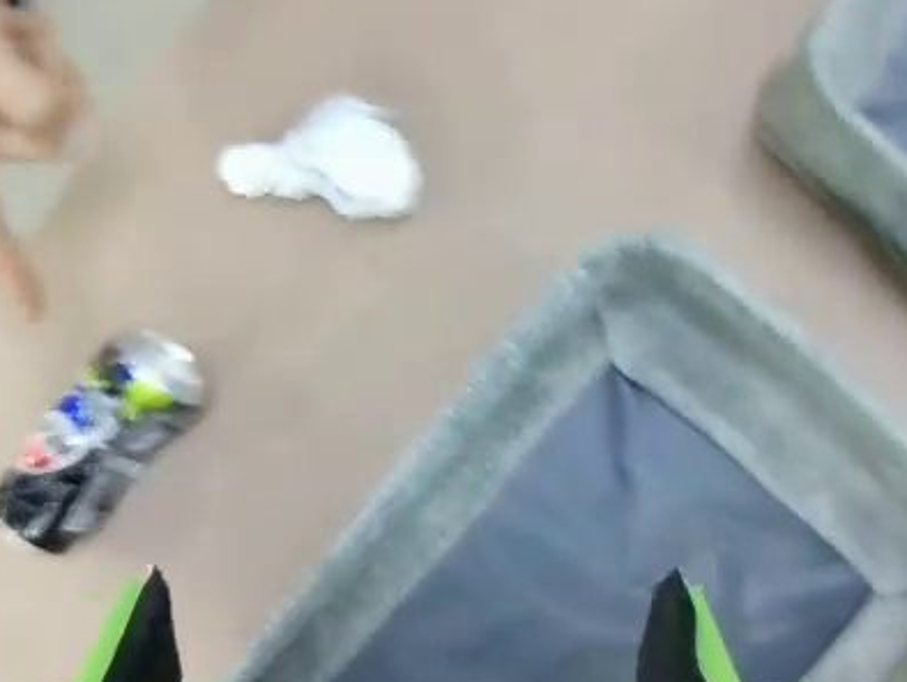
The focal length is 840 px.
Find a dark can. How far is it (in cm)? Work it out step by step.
Location: (102, 438)
Endpoints: (15, 532), (184, 346)
Size in the image = sqrt((184 - 15)**2 + (532 - 346)**2) = 251 px
Actual size ~ 12.0 cm
Depth = focal length * actual size / size in the image = 840 * 12.0 / 251 = 40.2 cm
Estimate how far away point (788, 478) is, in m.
0.327
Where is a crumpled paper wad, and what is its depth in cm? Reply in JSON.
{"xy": [323, 155], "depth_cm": 35.8}
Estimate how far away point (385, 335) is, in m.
0.381
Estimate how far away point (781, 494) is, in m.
0.329
